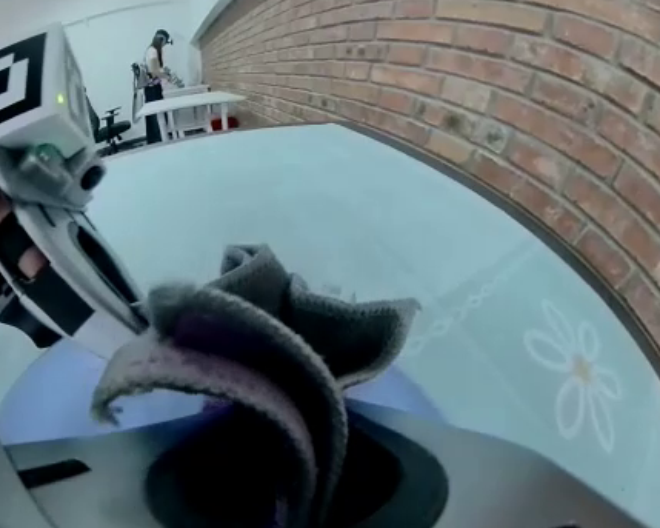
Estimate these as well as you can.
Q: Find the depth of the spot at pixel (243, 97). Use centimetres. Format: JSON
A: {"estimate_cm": 116.8}
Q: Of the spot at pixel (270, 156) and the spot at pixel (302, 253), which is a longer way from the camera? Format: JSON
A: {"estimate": "spot at pixel (270, 156)"}
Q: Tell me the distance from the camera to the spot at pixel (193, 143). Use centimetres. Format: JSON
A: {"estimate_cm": 42.4}
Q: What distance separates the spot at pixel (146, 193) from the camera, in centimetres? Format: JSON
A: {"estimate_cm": 26.5}
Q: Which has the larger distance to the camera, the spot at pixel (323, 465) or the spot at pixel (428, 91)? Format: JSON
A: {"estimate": "spot at pixel (428, 91)"}
